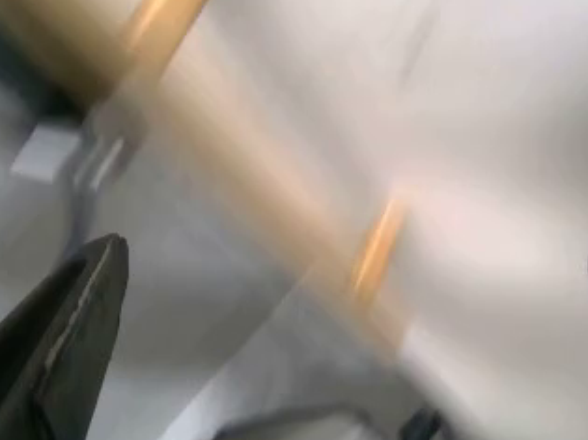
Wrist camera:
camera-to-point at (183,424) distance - 94 cm
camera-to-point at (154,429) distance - 94 cm
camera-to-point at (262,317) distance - 94 cm
